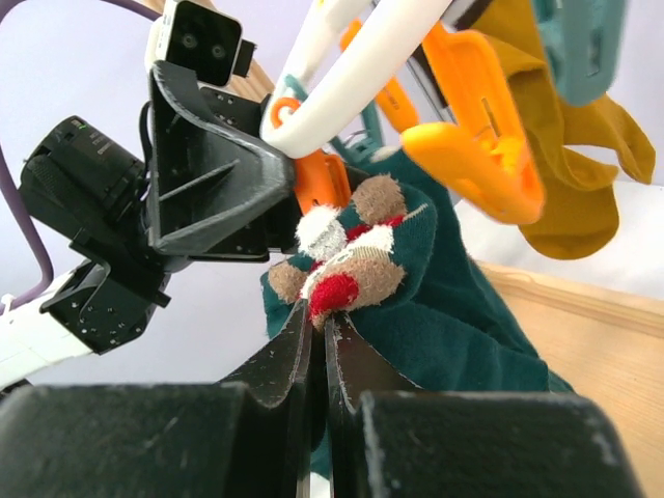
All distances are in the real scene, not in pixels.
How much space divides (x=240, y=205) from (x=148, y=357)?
0.72 metres

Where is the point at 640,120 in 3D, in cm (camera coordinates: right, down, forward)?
(38.9, -16.6, 50.7)

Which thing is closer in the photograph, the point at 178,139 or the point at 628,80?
the point at 178,139

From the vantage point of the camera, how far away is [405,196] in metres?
0.15

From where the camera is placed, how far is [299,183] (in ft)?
0.51

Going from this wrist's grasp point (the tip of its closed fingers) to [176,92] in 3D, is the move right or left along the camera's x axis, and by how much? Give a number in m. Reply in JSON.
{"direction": "left", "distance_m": 0.069}

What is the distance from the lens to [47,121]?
531 millimetres

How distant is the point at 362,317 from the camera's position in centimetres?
14.3

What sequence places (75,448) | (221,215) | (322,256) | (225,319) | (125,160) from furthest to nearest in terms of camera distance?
(225,319), (125,160), (221,215), (322,256), (75,448)

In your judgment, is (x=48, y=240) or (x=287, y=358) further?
(x=48, y=240)

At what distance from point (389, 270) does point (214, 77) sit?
0.19 meters

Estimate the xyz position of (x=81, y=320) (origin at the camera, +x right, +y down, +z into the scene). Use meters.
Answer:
(-0.187, 0.050, 0.300)

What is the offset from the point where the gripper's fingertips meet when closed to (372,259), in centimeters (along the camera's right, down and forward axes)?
(1.7, -1.8, -1.9)

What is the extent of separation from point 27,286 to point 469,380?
66.7 centimetres

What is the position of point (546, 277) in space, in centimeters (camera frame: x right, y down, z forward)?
(27.3, 3.2, 51.4)

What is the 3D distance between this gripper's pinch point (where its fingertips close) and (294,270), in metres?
0.02

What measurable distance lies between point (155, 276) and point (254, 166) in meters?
0.18

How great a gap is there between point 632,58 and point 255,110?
468 mm

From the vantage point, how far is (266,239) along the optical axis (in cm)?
22.6

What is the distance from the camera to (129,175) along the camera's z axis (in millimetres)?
265

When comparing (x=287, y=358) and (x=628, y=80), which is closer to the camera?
(x=287, y=358)

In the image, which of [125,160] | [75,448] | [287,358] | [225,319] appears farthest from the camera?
[225,319]

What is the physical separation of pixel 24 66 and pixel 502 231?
731 mm

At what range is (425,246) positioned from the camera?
14.1 centimetres

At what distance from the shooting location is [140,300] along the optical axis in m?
0.29

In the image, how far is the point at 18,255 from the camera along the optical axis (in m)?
0.58

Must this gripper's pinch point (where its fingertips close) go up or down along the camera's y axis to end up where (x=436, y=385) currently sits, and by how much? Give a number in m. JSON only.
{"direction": "down", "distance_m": 0.032}
